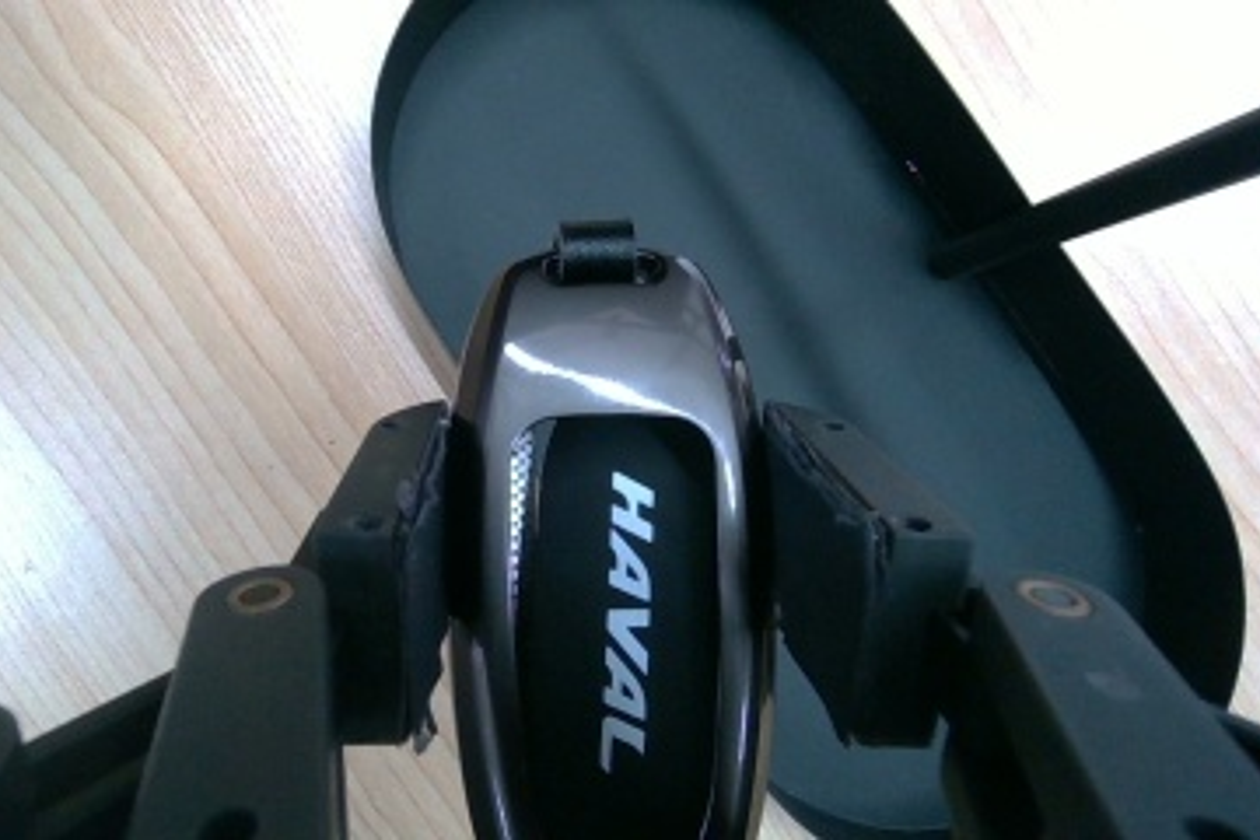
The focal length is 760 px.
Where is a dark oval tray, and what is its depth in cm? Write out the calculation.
Location: (750, 124)
Opposite edges: (389, 49), (1171, 409)
Apparent span = √((1171 - 389)² + (409 - 49)²) = 861 px
True span ≈ 23.9 cm
Distance = focal length · true span / apparent span = 760 · 23.9 / 861 = 21.1 cm
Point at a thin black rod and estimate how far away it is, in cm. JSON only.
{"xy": [1237, 148], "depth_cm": 14.2}
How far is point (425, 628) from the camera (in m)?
0.078
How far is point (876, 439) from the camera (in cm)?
23.1
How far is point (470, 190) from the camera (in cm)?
22.5
